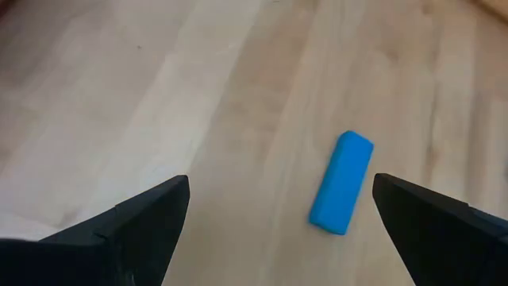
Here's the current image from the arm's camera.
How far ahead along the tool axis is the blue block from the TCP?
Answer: About 6.9 cm.
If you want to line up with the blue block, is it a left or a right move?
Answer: The answer is right.
